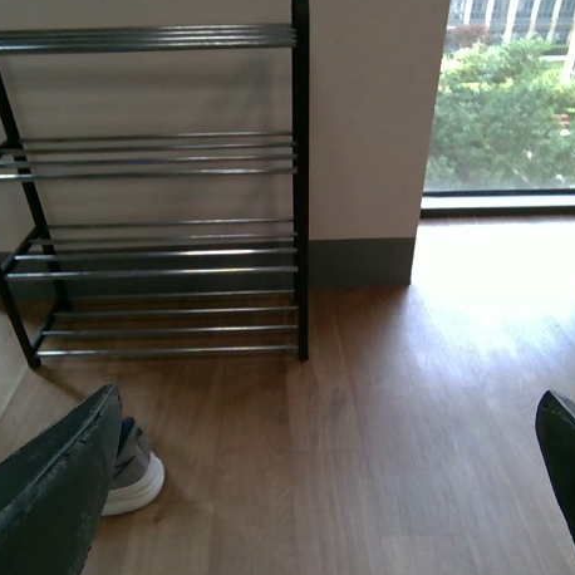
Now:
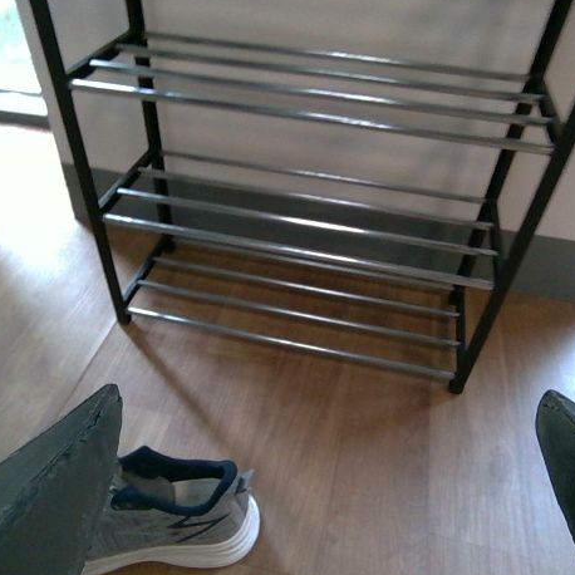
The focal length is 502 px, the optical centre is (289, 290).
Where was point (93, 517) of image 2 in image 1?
on the gripper
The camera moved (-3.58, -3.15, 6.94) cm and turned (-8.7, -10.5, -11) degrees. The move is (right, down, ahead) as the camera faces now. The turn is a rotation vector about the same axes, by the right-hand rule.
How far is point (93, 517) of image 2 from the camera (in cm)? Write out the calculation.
Same point in image 1: it moves with the camera, so can't triangulate
Depth ≈ 8.7 cm
